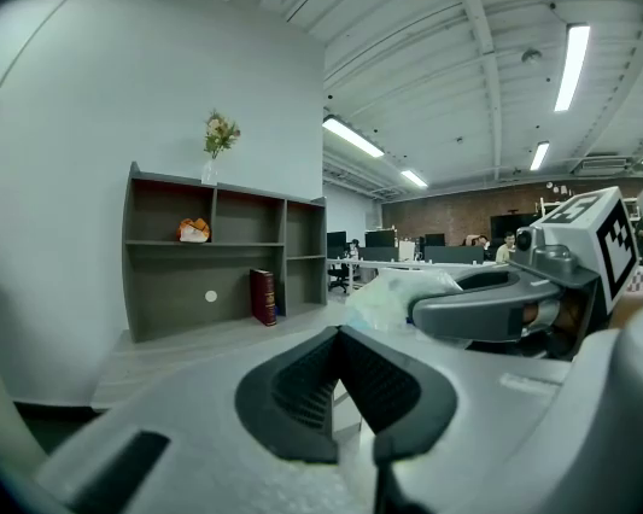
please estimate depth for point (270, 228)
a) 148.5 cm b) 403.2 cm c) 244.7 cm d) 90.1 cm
d) 90.1 cm
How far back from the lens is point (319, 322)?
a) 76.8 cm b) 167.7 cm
a) 76.8 cm
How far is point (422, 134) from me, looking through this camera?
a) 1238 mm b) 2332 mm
b) 2332 mm
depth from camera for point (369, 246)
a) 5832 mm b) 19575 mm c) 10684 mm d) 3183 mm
d) 3183 mm
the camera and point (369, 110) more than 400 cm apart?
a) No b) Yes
a) No
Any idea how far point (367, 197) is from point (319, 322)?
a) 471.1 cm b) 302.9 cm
a) 471.1 cm
